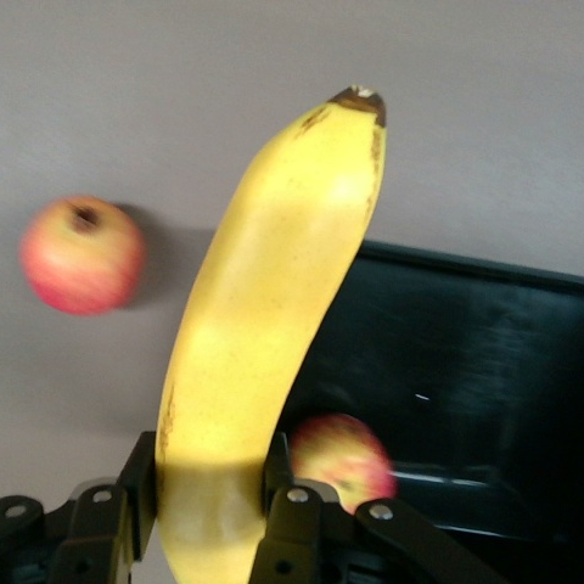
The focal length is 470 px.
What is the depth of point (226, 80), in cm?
33.4
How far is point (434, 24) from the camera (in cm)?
32.8
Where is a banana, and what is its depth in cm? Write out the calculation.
Location: (262, 305)
Opposite edges: (186, 306), (309, 348)
Apparent size = √((309 - 186)² + (348 - 306)²) = 130 px
Actual size ≈ 3.4 cm
Depth = focal length · actual size / apparent size = 470 · 3.4 / 130 = 12.3 cm
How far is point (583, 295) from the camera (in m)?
0.362
